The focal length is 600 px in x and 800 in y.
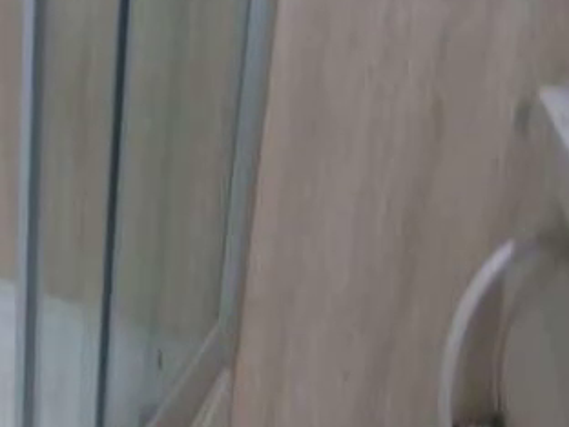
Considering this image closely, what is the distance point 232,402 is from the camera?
2.659 feet

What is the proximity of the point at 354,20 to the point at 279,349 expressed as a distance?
0.336 meters

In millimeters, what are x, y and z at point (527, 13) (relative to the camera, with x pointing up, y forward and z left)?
(176, 726, -284)

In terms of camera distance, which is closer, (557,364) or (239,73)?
(557,364)

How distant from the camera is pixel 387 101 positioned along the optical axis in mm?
759

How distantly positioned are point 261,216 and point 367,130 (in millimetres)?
162

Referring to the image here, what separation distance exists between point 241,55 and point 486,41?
30.1cm

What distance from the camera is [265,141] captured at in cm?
79.1

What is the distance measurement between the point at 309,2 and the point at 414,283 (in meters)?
0.305

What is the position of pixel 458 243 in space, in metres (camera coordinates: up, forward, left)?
(-0.030, 0.768, -0.219)

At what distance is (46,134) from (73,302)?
11.1 cm

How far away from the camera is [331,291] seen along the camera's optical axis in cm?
78.7

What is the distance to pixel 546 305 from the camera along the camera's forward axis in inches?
22.05

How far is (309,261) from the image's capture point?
78.8 cm

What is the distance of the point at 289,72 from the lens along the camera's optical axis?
0.778 metres

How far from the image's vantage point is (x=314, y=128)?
777 mm

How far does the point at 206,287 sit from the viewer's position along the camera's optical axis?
76.0cm

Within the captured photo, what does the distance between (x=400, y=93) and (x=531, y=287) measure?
0.252 meters

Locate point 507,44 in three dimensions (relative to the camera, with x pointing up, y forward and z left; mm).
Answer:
(150, 732, -264)

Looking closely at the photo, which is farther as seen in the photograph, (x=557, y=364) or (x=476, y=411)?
(x=476, y=411)
